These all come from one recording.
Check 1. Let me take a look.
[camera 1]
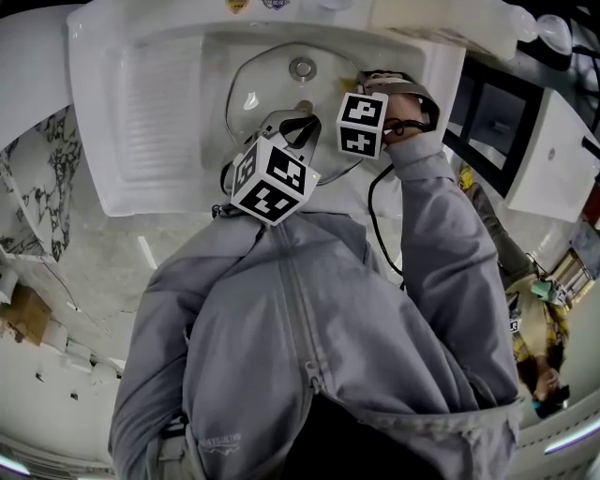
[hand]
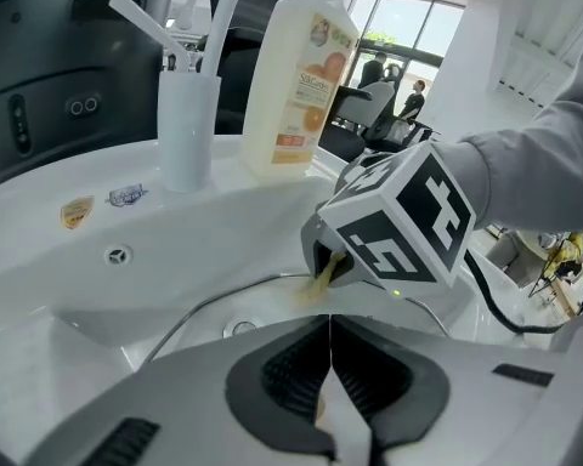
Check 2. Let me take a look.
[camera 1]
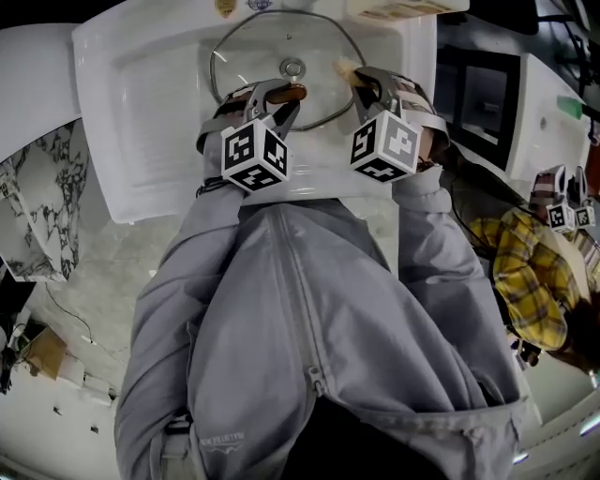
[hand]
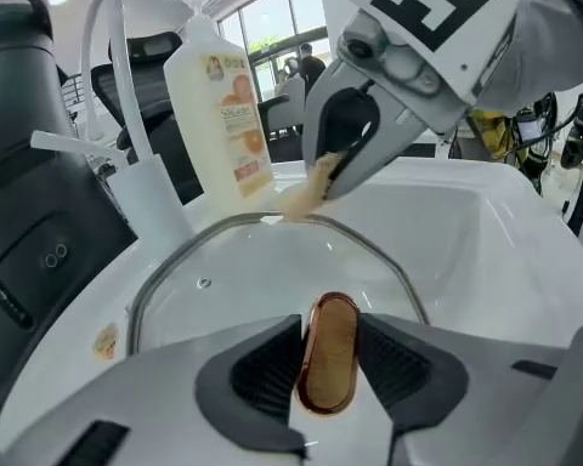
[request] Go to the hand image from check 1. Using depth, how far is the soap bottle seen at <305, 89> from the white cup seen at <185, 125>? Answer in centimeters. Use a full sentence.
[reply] The direct distance between the soap bottle seen at <305, 89> and the white cup seen at <185, 125> works out to 13.1 cm.
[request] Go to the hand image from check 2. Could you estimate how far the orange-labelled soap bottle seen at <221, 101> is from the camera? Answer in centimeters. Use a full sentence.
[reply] The range from the camera to the orange-labelled soap bottle seen at <221, 101> is 17.9 cm.
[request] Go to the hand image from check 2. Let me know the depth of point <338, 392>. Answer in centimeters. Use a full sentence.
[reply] Seen from the camera, point <338, 392> lies at a depth of 9.7 cm.
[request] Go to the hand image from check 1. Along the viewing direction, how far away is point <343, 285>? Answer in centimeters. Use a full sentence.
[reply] The distance from the camera to point <343, 285> is 22.0 cm.
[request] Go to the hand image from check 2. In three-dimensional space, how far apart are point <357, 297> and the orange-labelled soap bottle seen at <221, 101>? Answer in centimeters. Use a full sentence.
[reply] distance from point <357, 297> to the orange-labelled soap bottle seen at <221, 101> is roughly 32.6 cm
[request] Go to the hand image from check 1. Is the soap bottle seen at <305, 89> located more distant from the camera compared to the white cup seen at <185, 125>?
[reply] Yes.
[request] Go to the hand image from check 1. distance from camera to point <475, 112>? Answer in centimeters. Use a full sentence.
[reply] Measured from the camera, point <475, 112> is 210.7 cm away.
